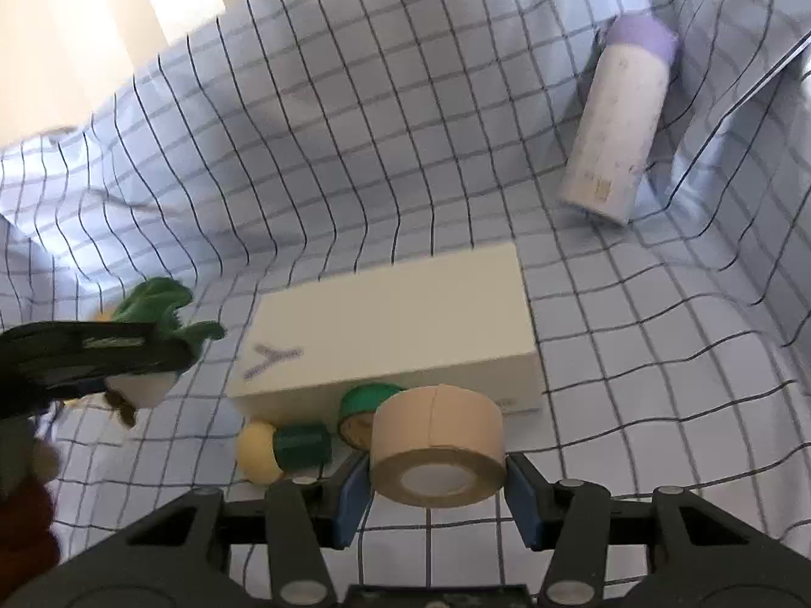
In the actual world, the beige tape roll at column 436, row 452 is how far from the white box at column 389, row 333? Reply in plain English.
As the crow flies, the beige tape roll at column 436, row 452 to the white box at column 389, row 333 is 13 cm.
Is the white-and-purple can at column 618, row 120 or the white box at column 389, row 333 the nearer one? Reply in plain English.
The nearer to the camera, of the white-and-purple can at column 618, row 120 and the white box at column 389, row 333, is the white box.
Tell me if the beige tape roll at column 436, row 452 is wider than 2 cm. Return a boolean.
True
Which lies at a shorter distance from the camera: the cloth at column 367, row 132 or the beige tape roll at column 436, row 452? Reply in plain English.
The nearer to the camera, of the cloth at column 367, row 132 and the beige tape roll at column 436, row 452, is the beige tape roll.
